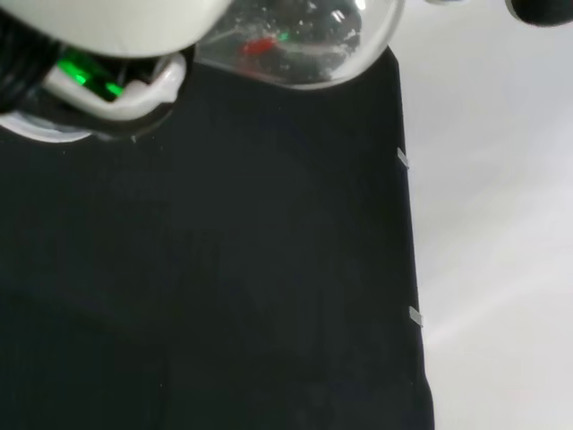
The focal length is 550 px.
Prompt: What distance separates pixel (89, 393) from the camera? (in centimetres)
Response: Around 32.7 centimetres

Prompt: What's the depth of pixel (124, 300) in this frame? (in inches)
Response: Around 14.4 inches

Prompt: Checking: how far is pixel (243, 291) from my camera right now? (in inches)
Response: Around 18.8 inches

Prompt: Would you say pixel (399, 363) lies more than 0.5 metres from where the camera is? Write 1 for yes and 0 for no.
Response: 1

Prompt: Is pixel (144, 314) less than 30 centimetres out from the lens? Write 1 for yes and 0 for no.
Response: 0

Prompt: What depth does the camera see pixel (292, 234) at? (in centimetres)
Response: Around 57.2 centimetres

